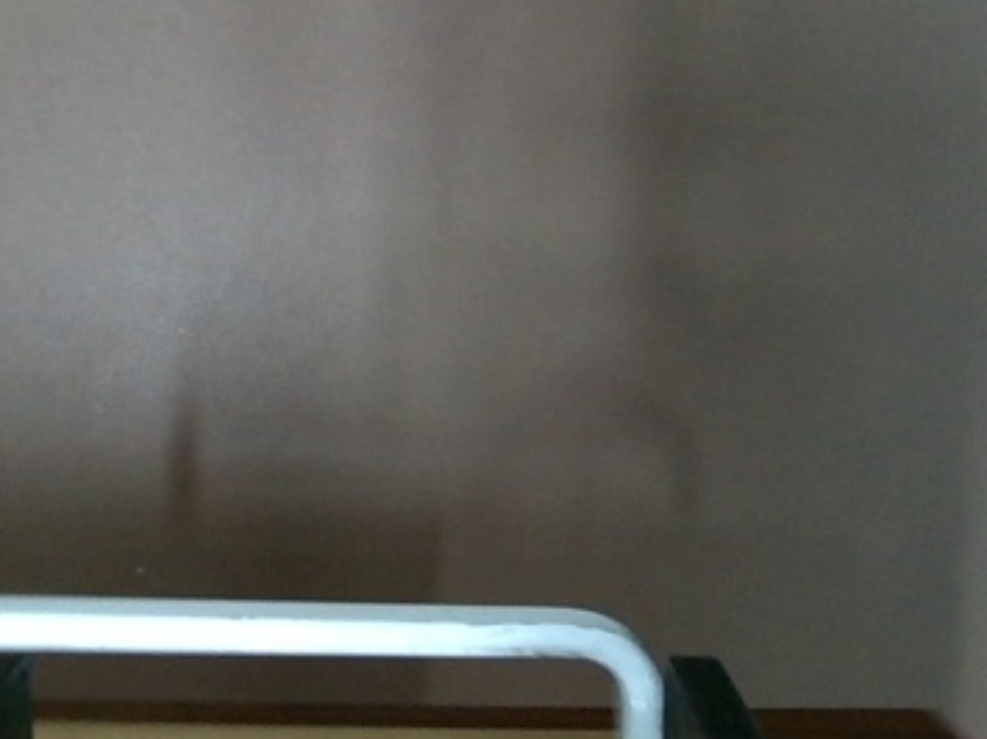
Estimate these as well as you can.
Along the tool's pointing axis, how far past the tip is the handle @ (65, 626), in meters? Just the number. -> 0.034
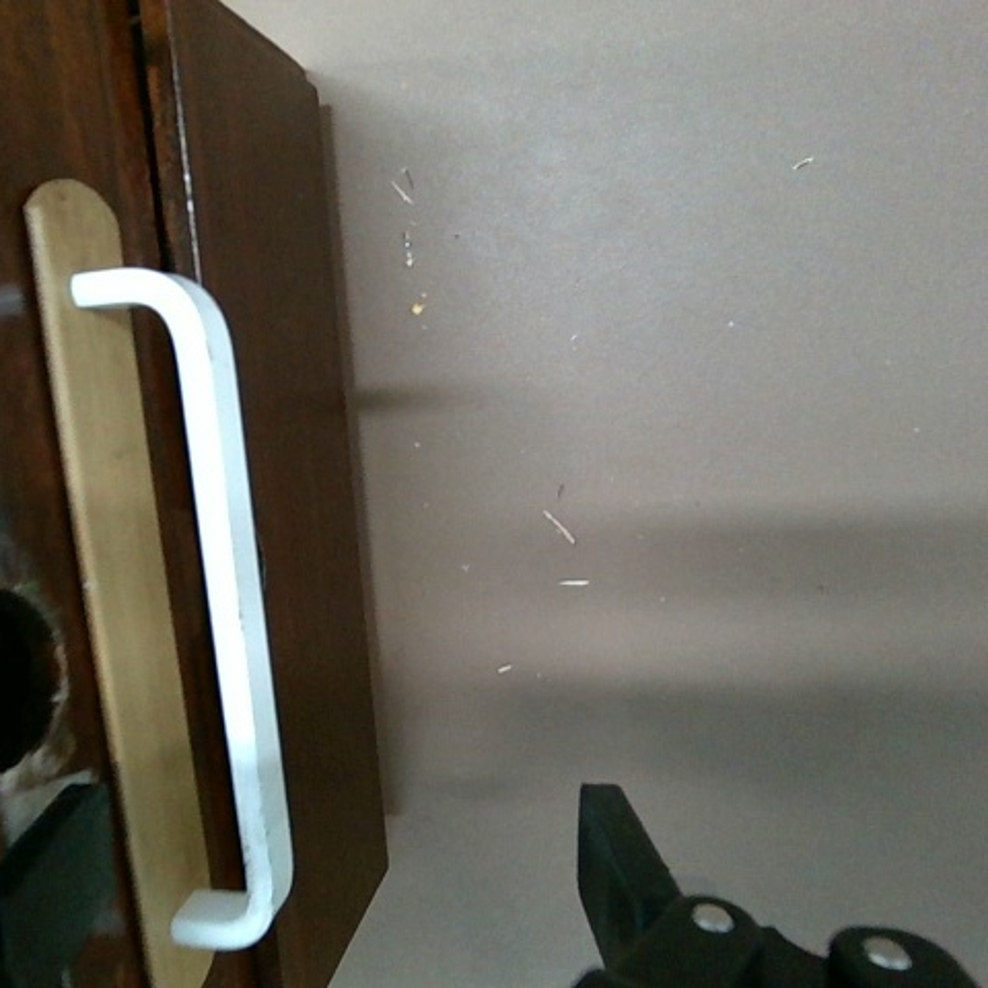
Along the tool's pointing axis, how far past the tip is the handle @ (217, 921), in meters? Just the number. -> 0.028
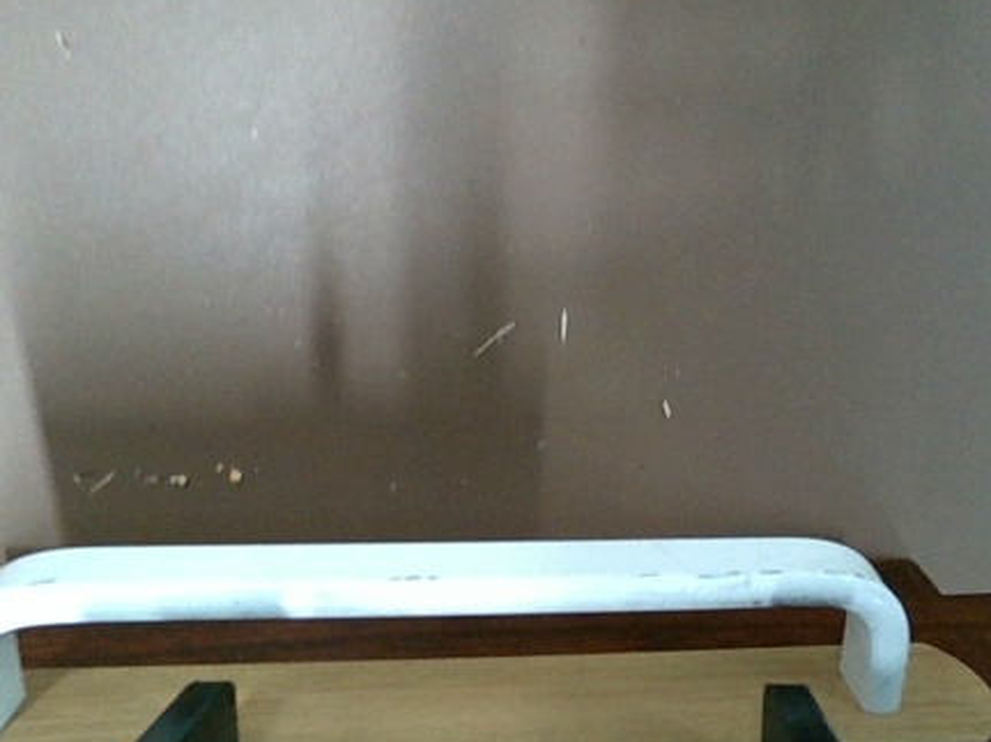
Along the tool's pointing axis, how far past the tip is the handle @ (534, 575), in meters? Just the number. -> 0.008
